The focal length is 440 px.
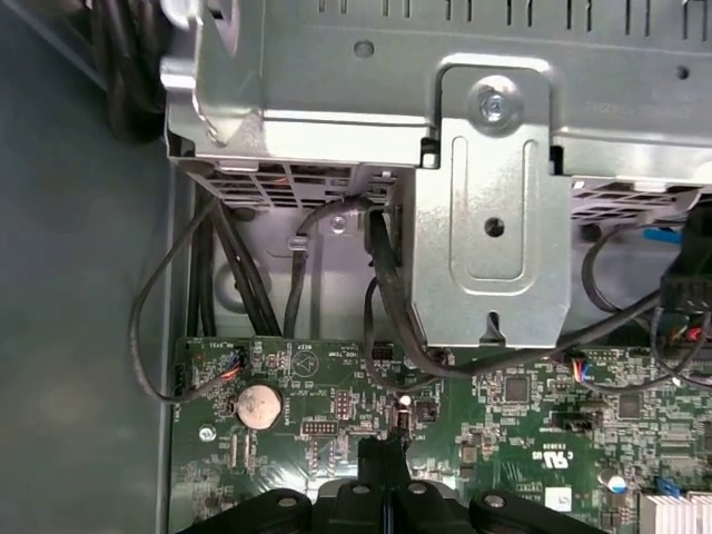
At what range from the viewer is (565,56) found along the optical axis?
0.13 meters

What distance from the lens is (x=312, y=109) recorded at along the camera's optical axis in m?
0.13

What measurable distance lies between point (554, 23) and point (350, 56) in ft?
0.21

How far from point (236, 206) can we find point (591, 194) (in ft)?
0.51

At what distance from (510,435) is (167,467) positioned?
0.534 feet

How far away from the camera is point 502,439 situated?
0.700 feet

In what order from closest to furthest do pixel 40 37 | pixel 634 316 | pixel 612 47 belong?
pixel 40 37
pixel 612 47
pixel 634 316

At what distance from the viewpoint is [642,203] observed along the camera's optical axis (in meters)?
0.18

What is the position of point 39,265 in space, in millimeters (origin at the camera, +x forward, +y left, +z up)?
(112, 81, 2)

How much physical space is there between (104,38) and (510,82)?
113 millimetres

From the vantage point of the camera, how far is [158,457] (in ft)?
0.64

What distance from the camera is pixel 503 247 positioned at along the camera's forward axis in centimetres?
13.1

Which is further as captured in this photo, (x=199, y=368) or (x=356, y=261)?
(x=356, y=261)

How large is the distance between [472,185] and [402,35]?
0.05m

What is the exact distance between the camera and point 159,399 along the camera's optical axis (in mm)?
173

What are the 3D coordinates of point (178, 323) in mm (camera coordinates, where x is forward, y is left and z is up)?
(210, 84, -24)

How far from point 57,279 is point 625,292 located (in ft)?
0.83

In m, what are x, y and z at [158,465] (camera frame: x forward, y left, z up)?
(0.195, 0.088, -0.086)

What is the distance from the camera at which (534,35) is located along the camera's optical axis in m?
0.13

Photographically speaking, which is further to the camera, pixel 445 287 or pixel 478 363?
pixel 478 363

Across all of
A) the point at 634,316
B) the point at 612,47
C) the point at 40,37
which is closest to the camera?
the point at 40,37

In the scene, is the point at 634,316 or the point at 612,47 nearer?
the point at 612,47

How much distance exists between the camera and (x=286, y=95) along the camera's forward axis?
0.420 ft
